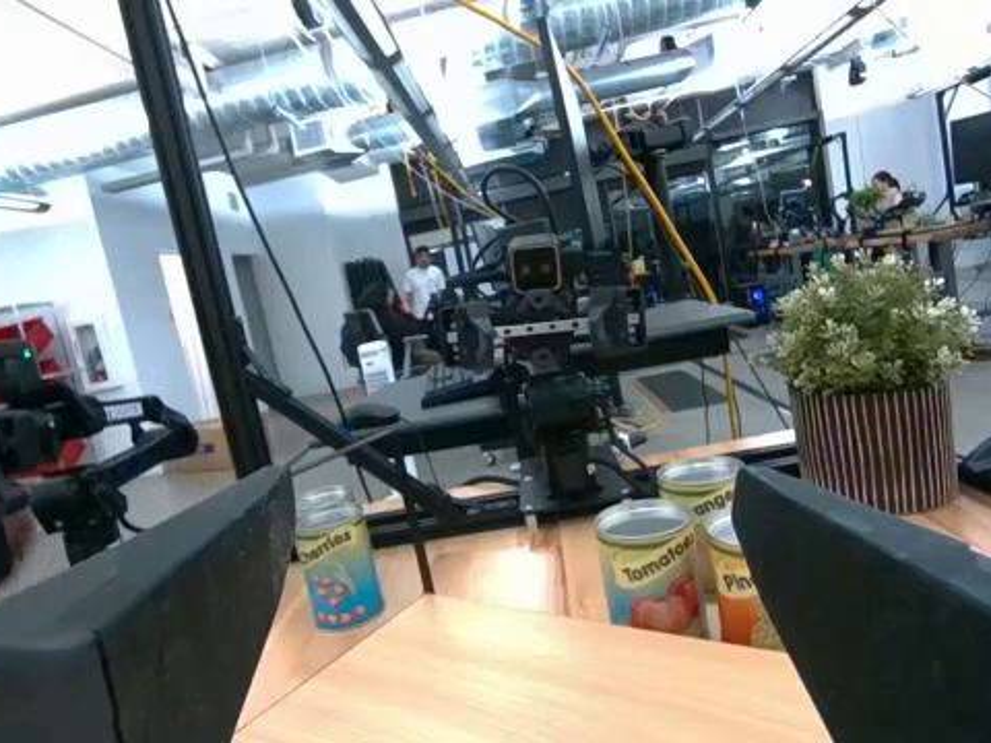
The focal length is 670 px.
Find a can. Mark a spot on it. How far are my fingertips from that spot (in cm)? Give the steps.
Where the fingertips would meet: at (526, 490), depth ≈ 10.9 cm
Can: at (643, 527), depth ≈ 46.6 cm
Forward = object depth − fingertip depth = 46.6 − 10.9 = 35.7 cm
Right of the fingertips ≈ 11.6 cm
Down from the fingertips ≈ 8.7 cm
Distance = √(forward² + right² + down²) = √(35.7² + 11.6² + 8.7²) = 38.5 cm
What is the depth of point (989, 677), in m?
0.063
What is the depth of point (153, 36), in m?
0.697
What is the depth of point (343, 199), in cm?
459.0
